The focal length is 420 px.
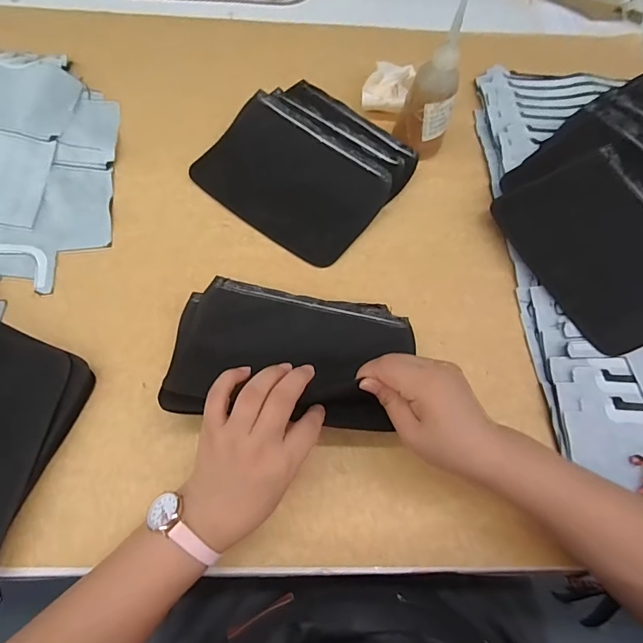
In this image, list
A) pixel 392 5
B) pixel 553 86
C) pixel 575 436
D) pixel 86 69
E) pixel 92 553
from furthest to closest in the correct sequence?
1. pixel 392 5
2. pixel 553 86
3. pixel 86 69
4. pixel 575 436
5. pixel 92 553

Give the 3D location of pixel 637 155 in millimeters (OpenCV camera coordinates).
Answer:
(348, -181, 512)

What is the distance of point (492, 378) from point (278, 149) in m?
0.367

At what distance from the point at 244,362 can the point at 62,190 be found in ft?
1.066

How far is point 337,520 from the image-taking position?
13.89 inches

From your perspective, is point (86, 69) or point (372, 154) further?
point (86, 69)

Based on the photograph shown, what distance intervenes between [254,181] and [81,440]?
0.352 m

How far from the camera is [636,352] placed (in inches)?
17.48

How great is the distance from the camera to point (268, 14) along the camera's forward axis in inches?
28.85

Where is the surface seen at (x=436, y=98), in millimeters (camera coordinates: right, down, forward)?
(132, -260, 529)

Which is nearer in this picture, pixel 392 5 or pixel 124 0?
pixel 124 0

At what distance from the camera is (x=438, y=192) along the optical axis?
1.864 feet

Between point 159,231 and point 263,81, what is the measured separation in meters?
0.328

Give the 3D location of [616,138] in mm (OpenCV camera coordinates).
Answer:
(332, -205, 522)

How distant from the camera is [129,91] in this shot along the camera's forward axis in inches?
23.72

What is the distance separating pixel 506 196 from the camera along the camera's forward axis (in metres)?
0.524

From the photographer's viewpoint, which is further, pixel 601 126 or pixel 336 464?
pixel 601 126

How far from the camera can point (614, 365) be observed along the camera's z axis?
0.440 meters

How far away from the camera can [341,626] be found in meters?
0.341

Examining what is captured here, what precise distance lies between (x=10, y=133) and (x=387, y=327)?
499 millimetres

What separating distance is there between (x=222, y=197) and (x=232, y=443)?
13.40 inches

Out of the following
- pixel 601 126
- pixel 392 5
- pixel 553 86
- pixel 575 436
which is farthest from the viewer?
pixel 392 5

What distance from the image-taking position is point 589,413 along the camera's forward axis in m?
0.412
